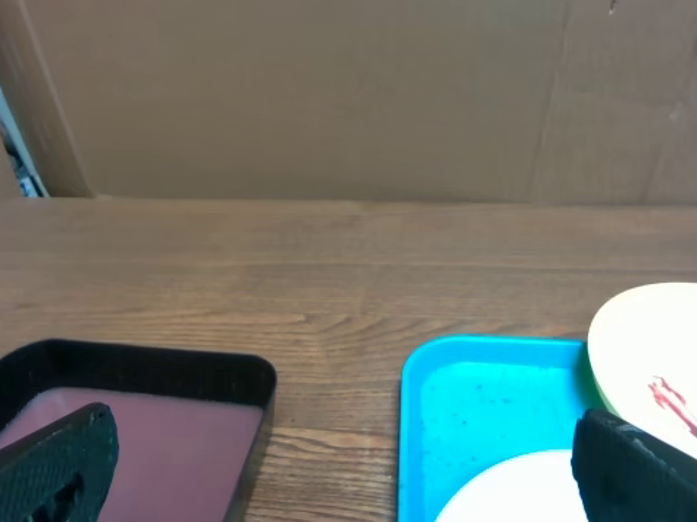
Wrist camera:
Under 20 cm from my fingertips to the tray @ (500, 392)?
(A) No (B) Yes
(A) No

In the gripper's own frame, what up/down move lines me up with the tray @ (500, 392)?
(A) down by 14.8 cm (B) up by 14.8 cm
(A) down by 14.8 cm

